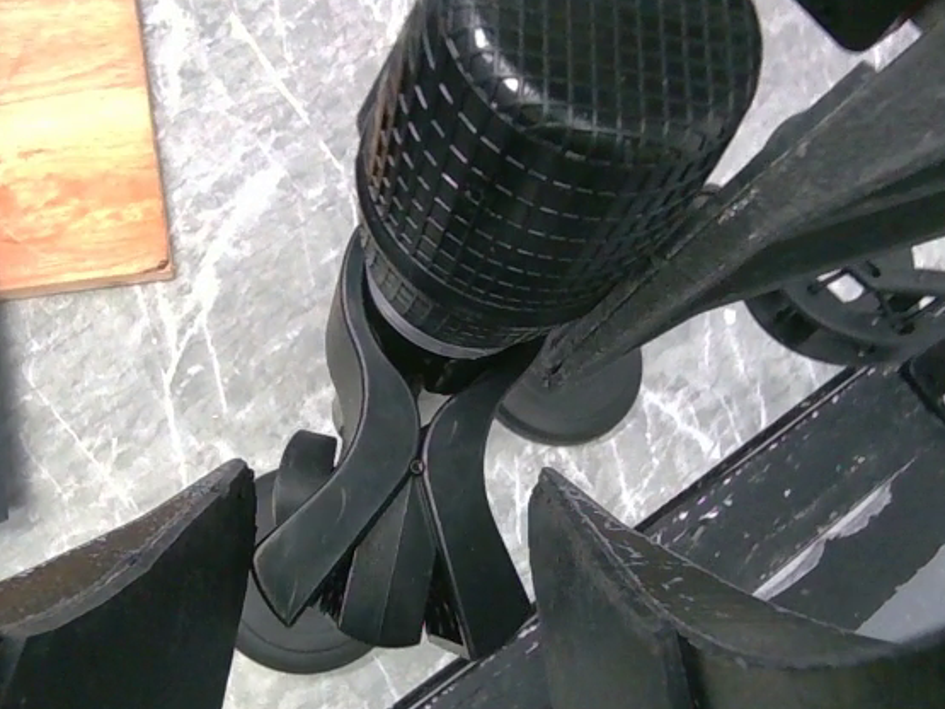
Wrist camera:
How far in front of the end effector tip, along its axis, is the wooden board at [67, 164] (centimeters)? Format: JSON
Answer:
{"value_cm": 29.8}
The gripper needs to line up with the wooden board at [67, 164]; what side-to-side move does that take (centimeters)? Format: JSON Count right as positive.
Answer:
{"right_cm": -21.0}
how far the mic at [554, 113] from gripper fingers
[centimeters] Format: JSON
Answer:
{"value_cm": 9.1}
